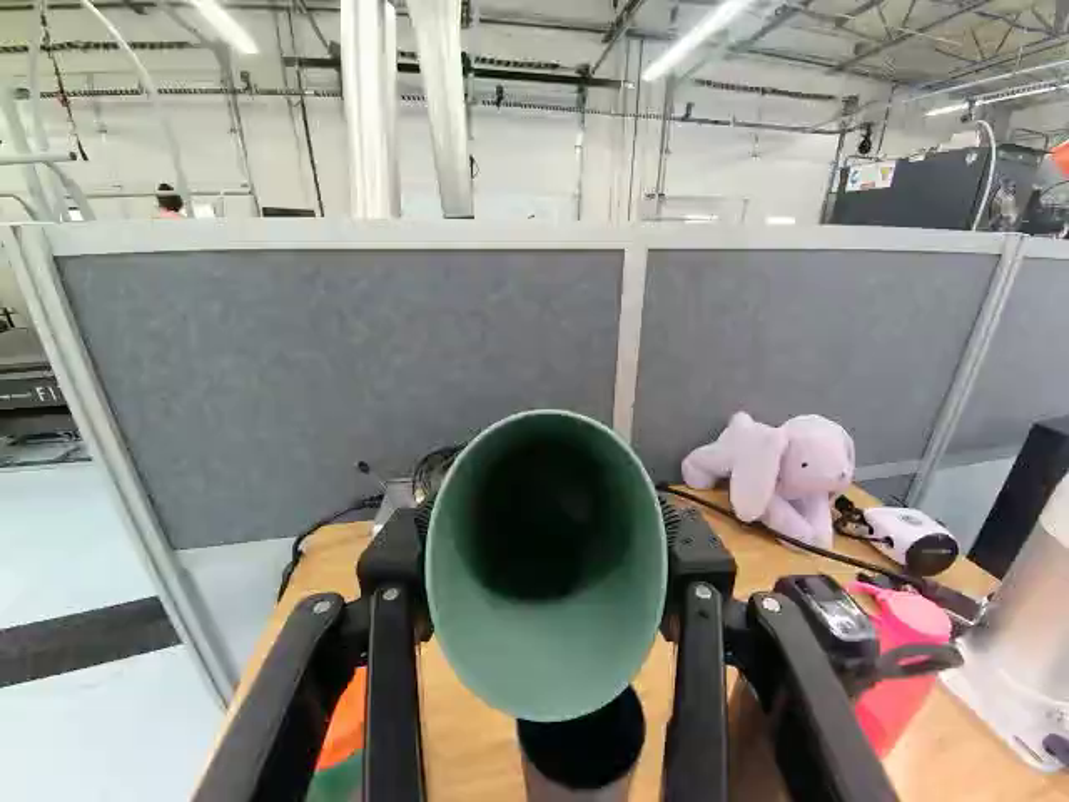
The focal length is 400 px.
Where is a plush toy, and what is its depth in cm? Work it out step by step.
Location: (789, 468)
Edges: (712, 444), (843, 489)
Apparent span = √((843 - 712)² + (489 - 444)²) = 139 px
Real span ≈ 23.0 cm
Depth = focal length × real span / apparent span = 400 × 23.0 / 139 = 66.2 cm
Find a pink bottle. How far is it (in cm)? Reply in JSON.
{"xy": [907, 619], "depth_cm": 34.4}
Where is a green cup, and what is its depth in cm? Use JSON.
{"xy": [547, 558], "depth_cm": 19.0}
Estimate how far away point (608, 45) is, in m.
4.612
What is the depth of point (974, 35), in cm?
435.5
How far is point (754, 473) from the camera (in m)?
0.648
